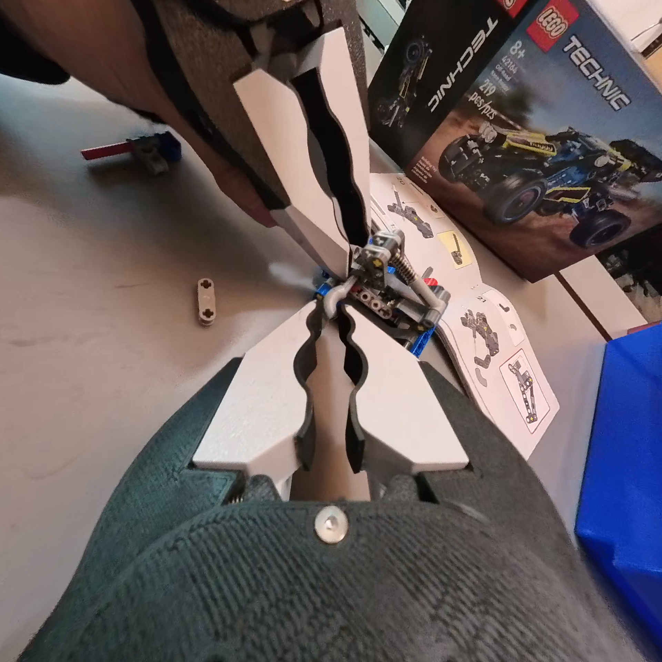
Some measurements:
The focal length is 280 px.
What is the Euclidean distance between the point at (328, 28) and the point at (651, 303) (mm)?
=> 3630 mm
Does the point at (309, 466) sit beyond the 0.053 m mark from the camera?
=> yes
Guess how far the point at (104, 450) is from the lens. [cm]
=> 10.7 cm
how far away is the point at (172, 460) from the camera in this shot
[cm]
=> 6.4 cm
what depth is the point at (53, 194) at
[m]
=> 0.131 m
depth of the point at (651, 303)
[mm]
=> 2422 mm
